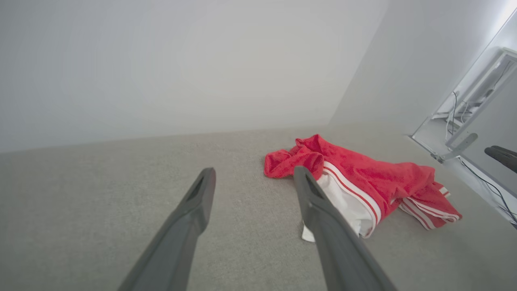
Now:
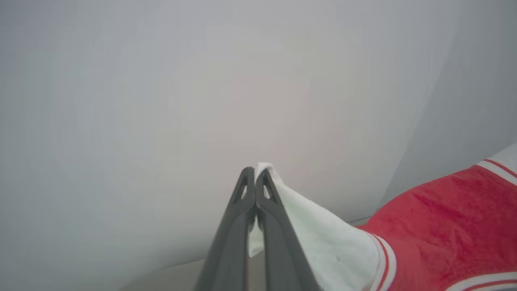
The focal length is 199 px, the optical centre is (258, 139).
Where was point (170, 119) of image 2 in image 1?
out of view
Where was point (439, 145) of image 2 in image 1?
[387, 34]
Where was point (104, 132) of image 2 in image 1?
out of view
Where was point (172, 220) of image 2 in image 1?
[56, 96]
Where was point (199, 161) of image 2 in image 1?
out of view
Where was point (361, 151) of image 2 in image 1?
[313, 18]
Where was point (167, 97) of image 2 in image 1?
out of view
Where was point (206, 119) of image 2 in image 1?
out of view
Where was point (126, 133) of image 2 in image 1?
out of view
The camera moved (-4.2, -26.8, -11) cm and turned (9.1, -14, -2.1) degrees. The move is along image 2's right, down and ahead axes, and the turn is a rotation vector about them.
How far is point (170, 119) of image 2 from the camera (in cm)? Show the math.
Same point in image 1: out of view, so can't triangulate
Estimated depth ≈ 43.1 cm
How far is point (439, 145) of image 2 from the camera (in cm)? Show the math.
Same point in image 1: (387, 34)
Lens distortion: too large to triangulate
Estimated depth ≈ 71.0 cm
